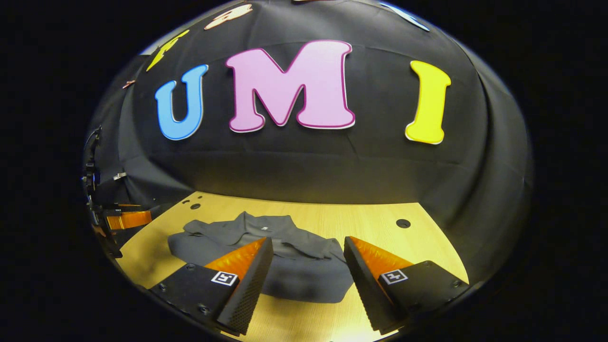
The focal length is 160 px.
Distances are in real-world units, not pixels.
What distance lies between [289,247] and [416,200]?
0.514 m

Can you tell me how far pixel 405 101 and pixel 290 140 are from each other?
1.147ft

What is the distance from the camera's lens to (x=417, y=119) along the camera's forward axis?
31.5 cm

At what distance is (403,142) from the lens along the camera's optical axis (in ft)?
1.205

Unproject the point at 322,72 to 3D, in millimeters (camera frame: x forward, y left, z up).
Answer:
(290, -43, 284)

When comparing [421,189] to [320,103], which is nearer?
[320,103]

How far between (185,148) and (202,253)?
0.453 meters

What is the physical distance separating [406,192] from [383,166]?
0.177 metres

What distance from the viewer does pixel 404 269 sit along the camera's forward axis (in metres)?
0.064

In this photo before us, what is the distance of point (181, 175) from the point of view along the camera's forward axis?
557 mm

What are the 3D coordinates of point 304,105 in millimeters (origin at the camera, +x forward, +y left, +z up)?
(347, 1, 198)

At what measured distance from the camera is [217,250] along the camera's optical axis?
1.109 ft

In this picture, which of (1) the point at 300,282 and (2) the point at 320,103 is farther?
(2) the point at 320,103

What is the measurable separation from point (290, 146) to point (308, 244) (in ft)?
0.996

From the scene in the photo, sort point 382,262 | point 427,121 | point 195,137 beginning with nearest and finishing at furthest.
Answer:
point 382,262
point 427,121
point 195,137

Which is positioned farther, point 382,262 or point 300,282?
point 300,282

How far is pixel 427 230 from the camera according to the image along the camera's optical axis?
1.084 ft

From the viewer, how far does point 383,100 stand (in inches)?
12.24

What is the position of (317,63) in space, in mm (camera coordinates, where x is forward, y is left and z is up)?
(278, -31, 310)

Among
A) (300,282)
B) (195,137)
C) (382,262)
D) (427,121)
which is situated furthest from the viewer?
(195,137)

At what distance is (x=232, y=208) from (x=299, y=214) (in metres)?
0.278

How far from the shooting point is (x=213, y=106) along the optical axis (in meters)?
0.361

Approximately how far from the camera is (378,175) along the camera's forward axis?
445 mm
